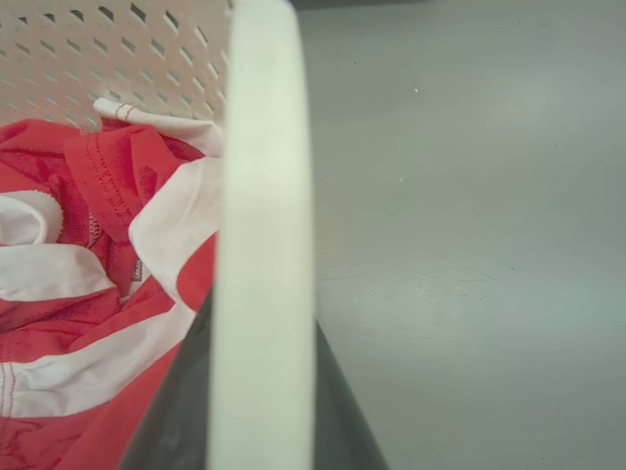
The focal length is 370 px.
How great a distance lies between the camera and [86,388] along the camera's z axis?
0.430ft

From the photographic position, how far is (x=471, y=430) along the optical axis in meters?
0.172

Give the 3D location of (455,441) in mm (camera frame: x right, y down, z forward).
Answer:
(66, 96, 170)

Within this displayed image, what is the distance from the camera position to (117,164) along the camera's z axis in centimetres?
16.4

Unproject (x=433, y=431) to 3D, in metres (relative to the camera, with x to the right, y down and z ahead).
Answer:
(0.057, 0.092, 0.171)

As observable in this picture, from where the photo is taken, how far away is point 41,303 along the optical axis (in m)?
0.140

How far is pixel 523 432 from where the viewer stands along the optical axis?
0.173m

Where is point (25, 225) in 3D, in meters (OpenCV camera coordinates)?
(-0.129, -0.005, 0.152)

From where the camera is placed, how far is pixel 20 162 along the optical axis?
180 millimetres

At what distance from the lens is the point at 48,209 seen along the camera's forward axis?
162 millimetres

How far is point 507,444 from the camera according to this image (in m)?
0.171

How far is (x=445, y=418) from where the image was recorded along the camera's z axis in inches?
6.82
